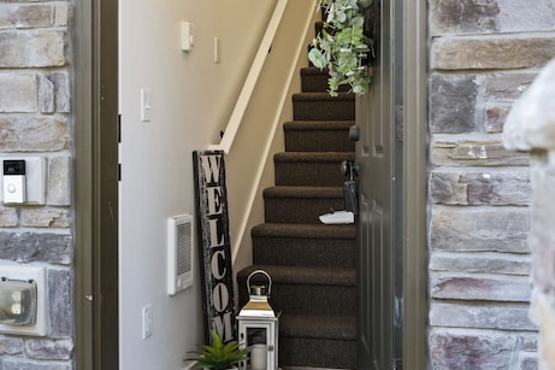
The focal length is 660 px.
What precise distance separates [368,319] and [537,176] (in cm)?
194

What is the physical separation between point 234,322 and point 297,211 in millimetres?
1011

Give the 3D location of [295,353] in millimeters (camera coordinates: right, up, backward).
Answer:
(91, -840, -3319)

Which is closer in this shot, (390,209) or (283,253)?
(390,209)

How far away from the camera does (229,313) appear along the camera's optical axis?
3233 millimetres

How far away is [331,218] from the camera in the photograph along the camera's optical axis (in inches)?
136

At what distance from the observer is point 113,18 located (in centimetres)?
196

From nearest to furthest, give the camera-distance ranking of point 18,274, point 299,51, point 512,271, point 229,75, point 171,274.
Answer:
point 512,271 → point 18,274 → point 171,274 → point 229,75 → point 299,51

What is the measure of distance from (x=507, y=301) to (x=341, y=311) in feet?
6.17

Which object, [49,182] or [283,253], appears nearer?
[49,182]

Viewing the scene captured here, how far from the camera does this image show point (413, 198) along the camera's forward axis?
1690 millimetres

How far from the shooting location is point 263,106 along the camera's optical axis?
4.17 meters

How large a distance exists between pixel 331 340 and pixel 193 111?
51.4 inches

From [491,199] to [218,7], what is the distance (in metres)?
2.26

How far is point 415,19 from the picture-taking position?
1672 mm

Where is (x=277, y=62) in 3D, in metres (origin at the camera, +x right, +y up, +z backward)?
(0.00, 0.84, -4.48)

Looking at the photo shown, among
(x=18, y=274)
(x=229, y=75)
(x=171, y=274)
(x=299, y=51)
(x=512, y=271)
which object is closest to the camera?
(x=512, y=271)

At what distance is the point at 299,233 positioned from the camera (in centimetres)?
375

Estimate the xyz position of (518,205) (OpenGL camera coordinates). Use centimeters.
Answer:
(59, -5, -161)

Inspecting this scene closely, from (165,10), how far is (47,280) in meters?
1.37

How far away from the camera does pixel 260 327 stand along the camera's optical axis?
10.2 feet

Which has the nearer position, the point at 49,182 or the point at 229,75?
the point at 49,182

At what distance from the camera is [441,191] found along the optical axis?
5.41 feet
